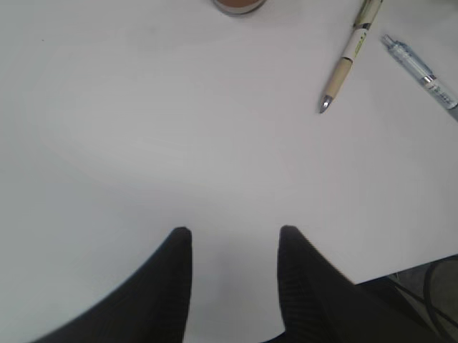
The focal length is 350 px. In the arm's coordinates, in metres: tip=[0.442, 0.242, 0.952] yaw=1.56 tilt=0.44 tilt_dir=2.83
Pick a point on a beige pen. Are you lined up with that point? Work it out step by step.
Beige pen: at (363, 23)
Where the gripper would land: (202, 206)
Error right in the image ≈ 0.147 m
Error up in the image ≈ 0.171 m
Image right, in the arm's axes = (cos(yaw), sin(yaw)) = (cos(1.56), sin(1.56)) = (0.011, 1.000)
Image up, in the arm's axes = (-sin(yaw), cos(yaw)) = (-1.000, 0.011)
Move = error right × image right + error up × image up = 0.147 × (0.011, 1.000) + 0.171 × (-1.000, 0.011) = (-0.169, 0.149) m
Target = tip + move = (0.442, 0.242) + (-0.169, 0.149) = (0.273, 0.391) m
Distance to move = √((-0.169)² + 0.149²) = 0.225 m
Lined up (within 0.02 m)? 0.225 ≥ 0.02, so no
